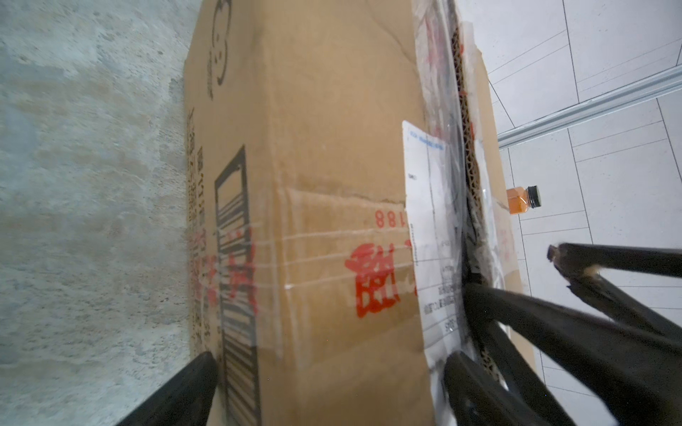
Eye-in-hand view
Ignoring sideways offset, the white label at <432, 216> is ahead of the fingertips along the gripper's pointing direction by 1.0 inches.
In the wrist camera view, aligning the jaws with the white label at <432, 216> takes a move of 1.7 inches to the right and 1.9 inches up.
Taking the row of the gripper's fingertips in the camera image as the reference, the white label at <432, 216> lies above it.
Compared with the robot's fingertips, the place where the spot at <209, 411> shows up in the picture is lower.
